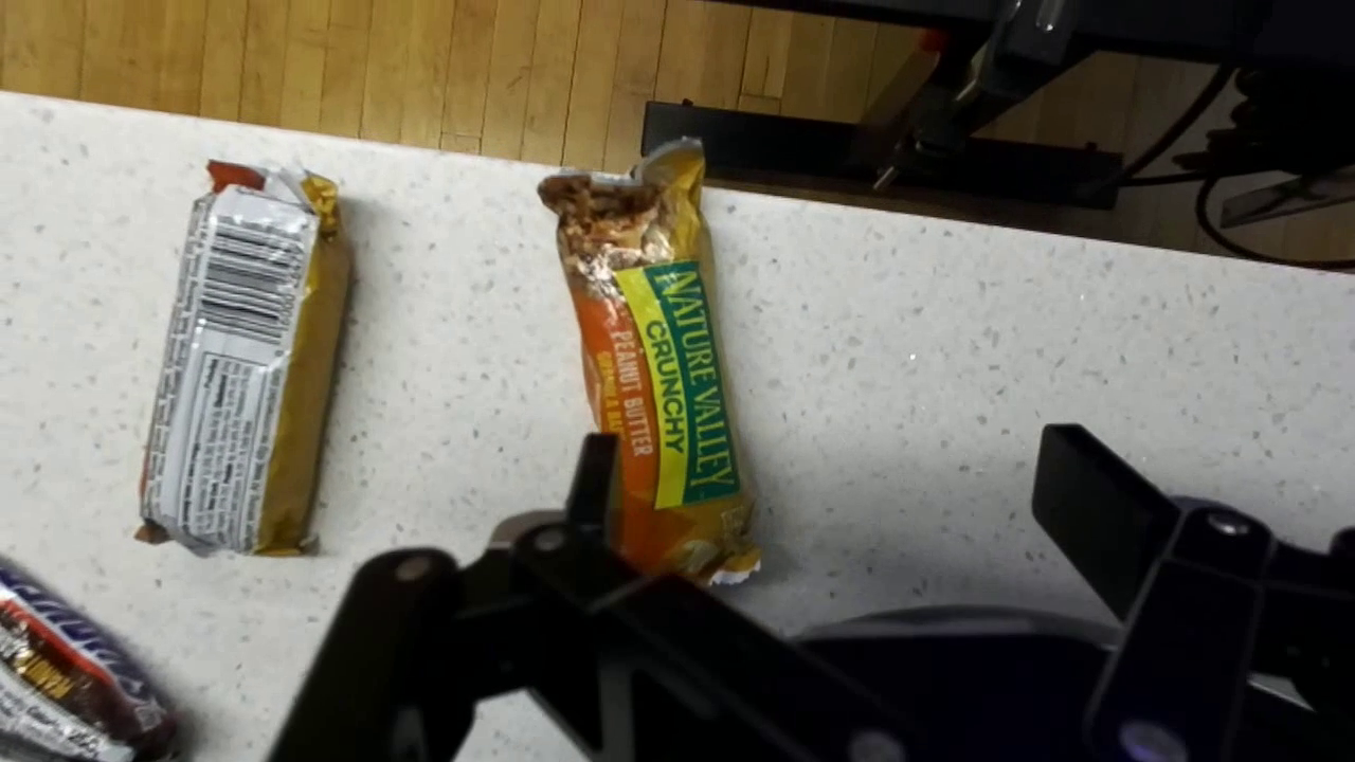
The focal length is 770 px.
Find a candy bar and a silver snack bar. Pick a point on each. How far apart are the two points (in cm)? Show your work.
Candy bar: pixel (64, 672), depth ≈ 23.3 cm
Silver snack bar: pixel (228, 392), depth ≈ 21.5 cm
Offset across the image ≈ 10.4 cm
Depth offset = 23.3 - 21.5 = 1.8 cm
Total distance = sqrt(offset across the image^2 + depth offset^2) = sqrt(10.4^2 + 1.8^2) = 10.6 cm
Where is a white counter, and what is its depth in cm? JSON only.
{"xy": [445, 339], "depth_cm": 23.8}
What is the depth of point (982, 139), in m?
1.010
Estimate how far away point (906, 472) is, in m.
0.235
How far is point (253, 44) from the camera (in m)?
1.077
